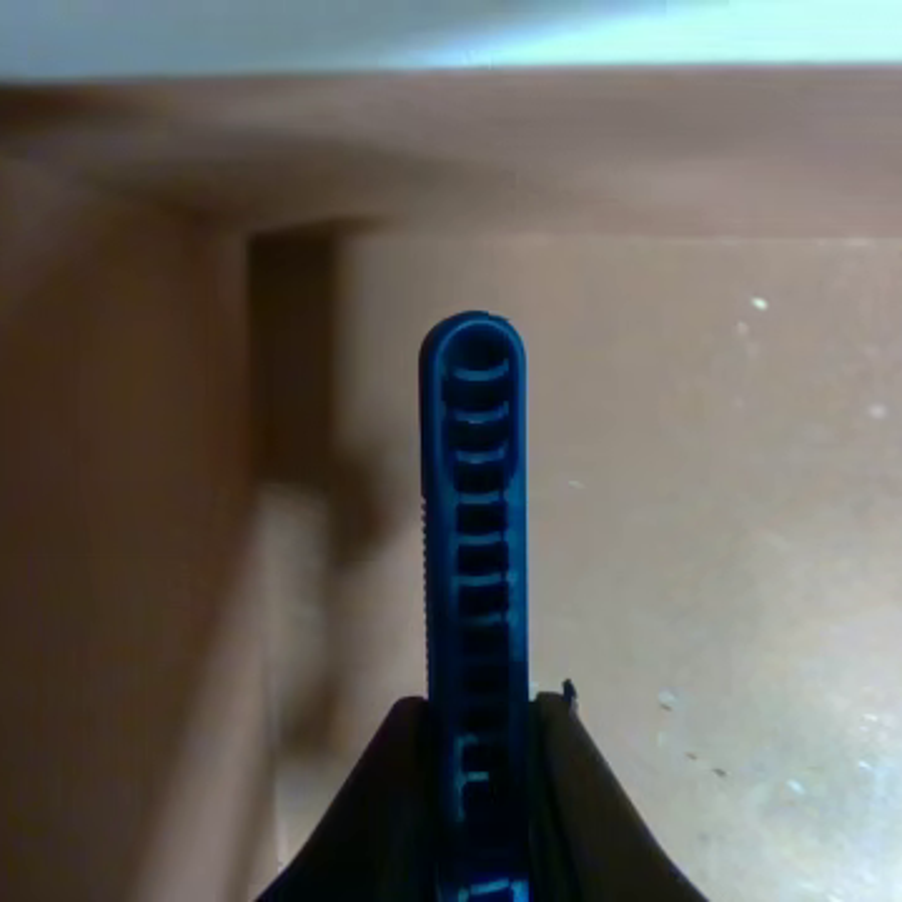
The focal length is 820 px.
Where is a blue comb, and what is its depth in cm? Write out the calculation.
Position in the image: (474, 372)
Edges: (426, 608), (527, 607)
Size in the image = sqrt((527 - 426)**2 + (608 - 607)**2) = 101 px
Actual size ~ 1.0 cm
Depth = focal length * actual size / size in the image = 820 * 1.0 / 101 = 8.1 cm
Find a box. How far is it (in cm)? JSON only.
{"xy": [885, 289], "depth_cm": 11.9}
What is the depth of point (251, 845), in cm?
13.0
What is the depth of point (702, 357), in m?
0.123
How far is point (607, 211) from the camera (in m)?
0.101
